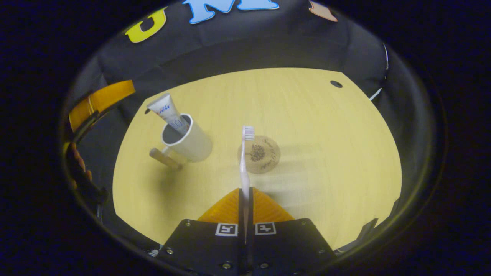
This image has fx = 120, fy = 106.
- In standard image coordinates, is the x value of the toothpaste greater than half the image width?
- no
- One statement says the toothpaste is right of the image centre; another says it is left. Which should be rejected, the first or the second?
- the first
